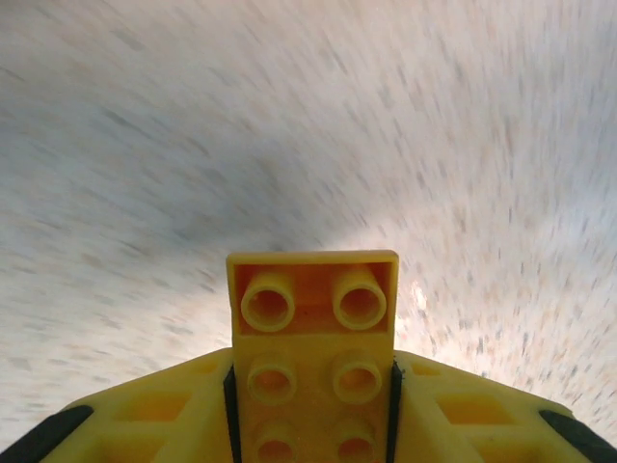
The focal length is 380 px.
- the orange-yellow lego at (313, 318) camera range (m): 0.079
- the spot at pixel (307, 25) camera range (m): 0.133
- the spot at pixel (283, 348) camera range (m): 0.077
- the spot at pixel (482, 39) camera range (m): 0.143
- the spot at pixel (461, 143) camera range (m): 0.149
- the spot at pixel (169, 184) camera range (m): 0.135
